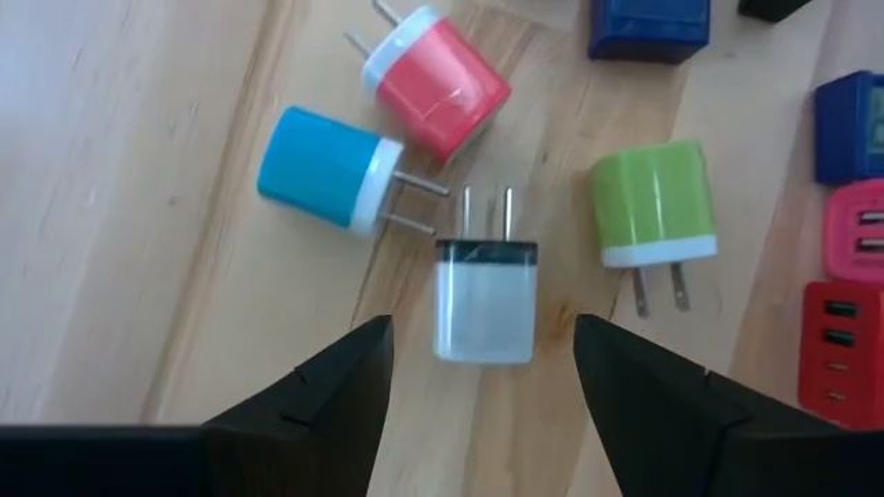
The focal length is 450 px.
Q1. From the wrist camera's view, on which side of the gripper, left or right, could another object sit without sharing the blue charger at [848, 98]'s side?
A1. left

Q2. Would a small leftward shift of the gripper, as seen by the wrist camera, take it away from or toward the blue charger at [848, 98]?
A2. away from

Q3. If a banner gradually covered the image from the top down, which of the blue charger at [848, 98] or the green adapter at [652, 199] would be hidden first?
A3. the blue charger

